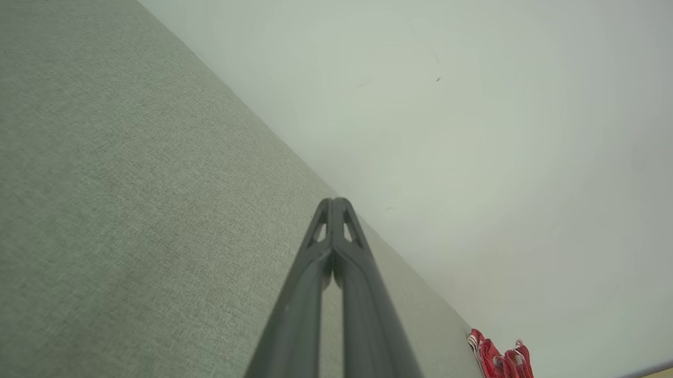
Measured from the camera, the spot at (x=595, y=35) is 43 cm away.
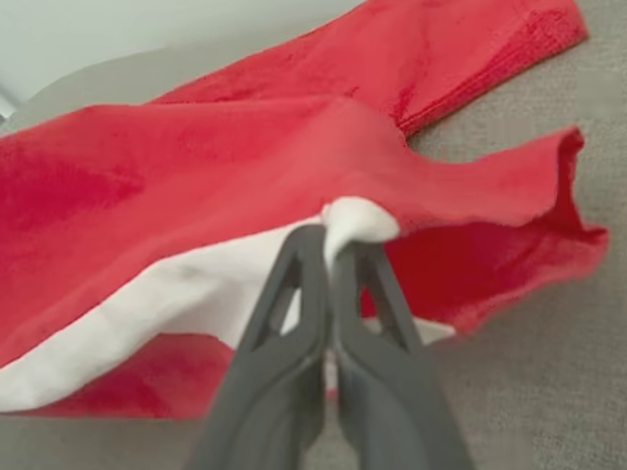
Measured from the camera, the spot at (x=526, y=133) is 26 cm away.
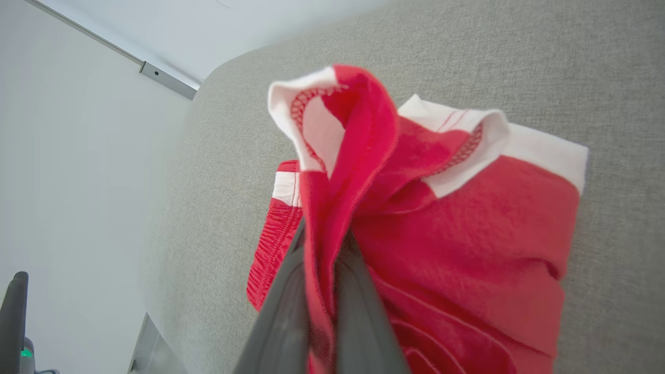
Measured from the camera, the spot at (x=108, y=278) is 82 cm away.
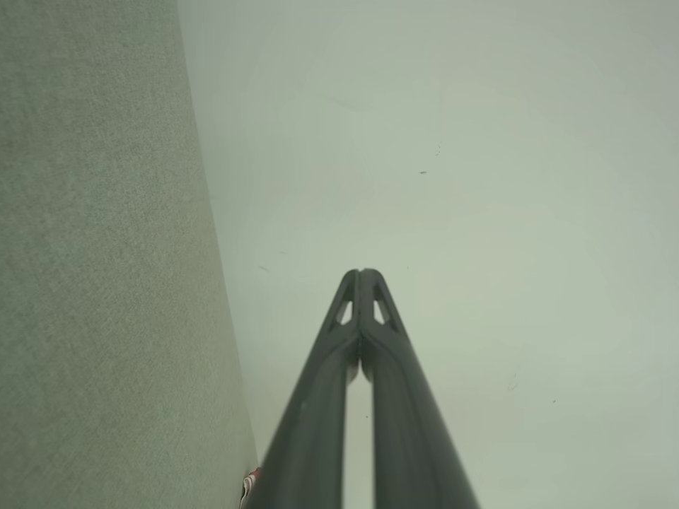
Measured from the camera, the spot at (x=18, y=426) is 14 cm away.
